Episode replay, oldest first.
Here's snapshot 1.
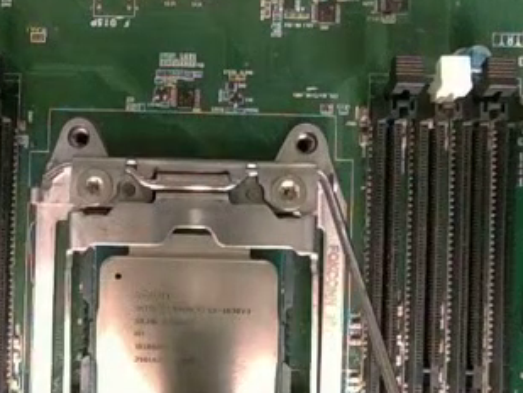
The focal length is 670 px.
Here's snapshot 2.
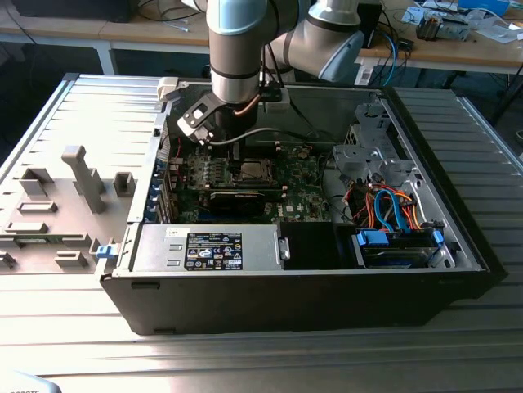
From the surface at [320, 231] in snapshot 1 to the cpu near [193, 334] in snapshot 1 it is 4.0 cm.
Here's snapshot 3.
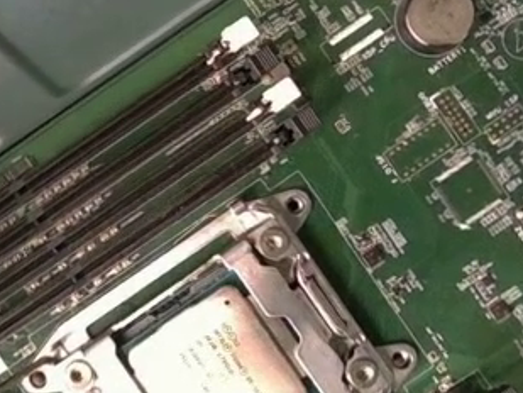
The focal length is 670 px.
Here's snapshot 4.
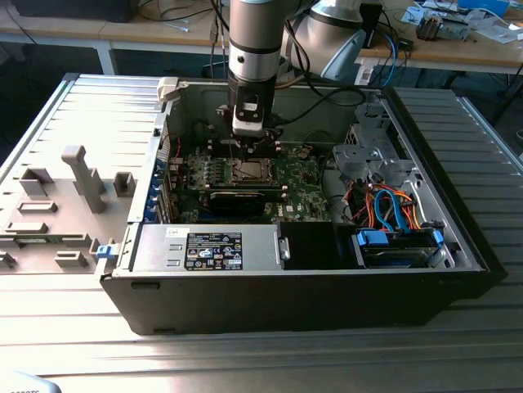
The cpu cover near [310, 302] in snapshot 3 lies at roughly 20.1 cm from the camera.
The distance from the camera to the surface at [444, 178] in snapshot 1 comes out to 17.1 cm.
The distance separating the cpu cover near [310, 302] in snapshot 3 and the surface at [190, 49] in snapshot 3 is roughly 8.3 cm.
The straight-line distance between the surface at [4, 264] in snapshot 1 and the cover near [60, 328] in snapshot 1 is 2.1 cm.
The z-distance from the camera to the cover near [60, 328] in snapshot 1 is 16.0 cm.
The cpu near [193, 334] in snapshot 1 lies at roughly 15.7 cm from the camera.
